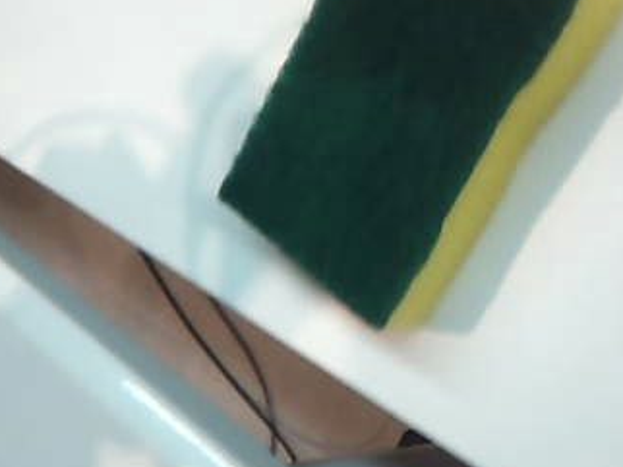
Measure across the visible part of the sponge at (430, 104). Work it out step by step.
Actual span ≈ 6.9 cm
Edge pixels: (305, 25), (517, 159)
Span in pixels = √((517 - 305)² + (159 - 25)²) = 251 px
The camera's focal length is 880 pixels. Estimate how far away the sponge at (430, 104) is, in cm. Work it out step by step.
Depth = focal length · actual span / span in pixels = 880 · 6.9 / 251 = 24.2 cm
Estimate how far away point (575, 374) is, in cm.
22.9
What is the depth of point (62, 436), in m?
0.39
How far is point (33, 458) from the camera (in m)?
0.41
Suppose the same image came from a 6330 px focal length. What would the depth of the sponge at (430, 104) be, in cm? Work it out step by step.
Depth = focal length · actual span / span in pixels = 6330 · 6.9 / 251 = 174.0 cm
